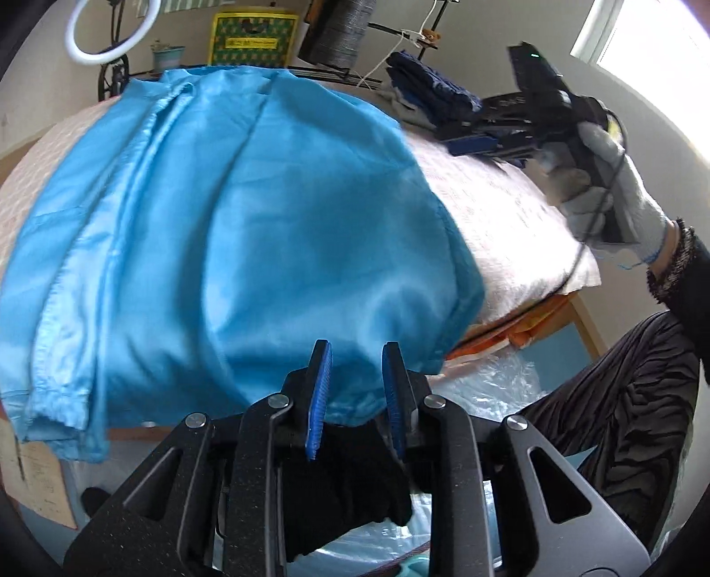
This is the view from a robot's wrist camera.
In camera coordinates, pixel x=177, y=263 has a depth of 15.6 centimeters.
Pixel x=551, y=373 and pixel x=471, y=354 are 32.9 centimeters apart.
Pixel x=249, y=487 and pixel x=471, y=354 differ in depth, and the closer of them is pixel x=249, y=487.
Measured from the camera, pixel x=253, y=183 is 22.4 centimeters away.
